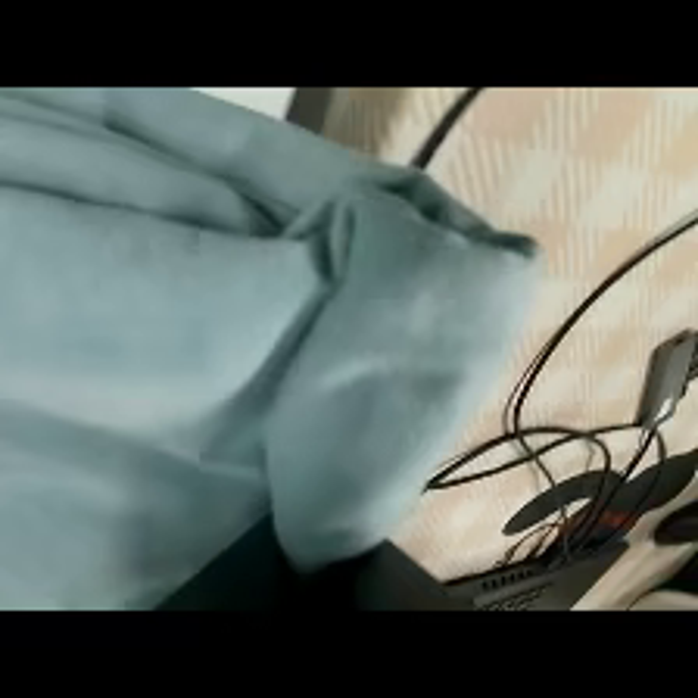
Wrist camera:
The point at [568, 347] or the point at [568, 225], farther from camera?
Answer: the point at [568, 347]
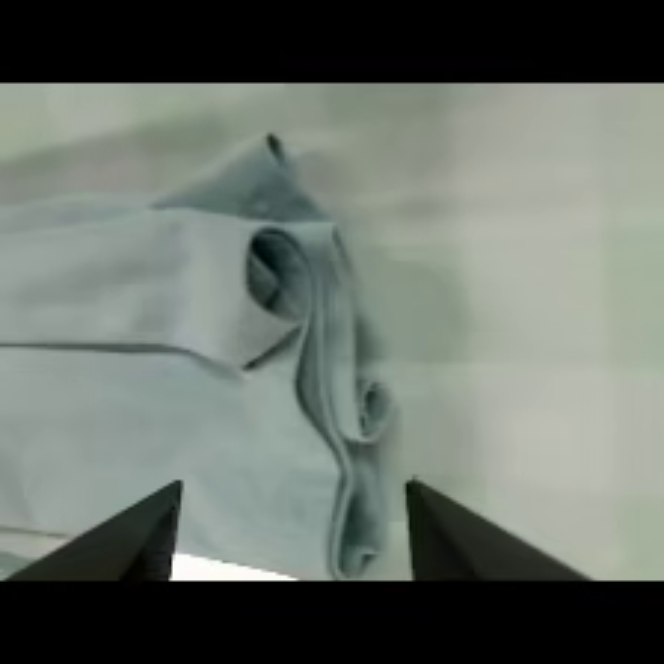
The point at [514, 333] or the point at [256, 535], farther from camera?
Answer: the point at [256, 535]
